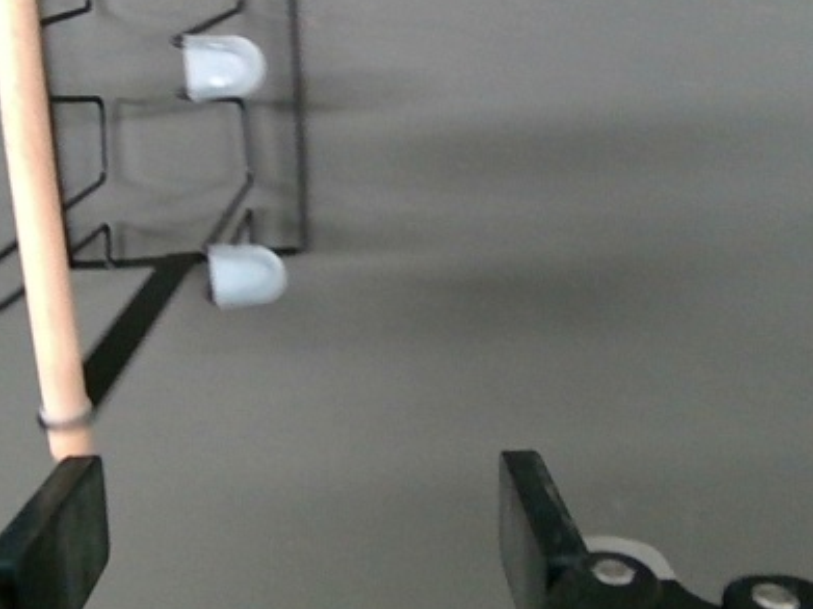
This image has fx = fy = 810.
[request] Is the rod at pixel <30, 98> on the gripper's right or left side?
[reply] Left for the rod at pixel <30, 98>.
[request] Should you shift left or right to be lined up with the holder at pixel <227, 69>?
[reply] That's left.
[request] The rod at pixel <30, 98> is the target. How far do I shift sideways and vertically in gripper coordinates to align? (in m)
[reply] Move the gripper 0.085 metres left and 0.089 metres up.
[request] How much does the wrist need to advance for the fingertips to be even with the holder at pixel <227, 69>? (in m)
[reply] Close to 0.109 metres.
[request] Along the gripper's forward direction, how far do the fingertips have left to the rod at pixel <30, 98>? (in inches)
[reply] Roughly 3.1 inches ahead of the tips.
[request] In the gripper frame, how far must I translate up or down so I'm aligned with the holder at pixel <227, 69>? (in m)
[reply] Go 0.100 metres up.
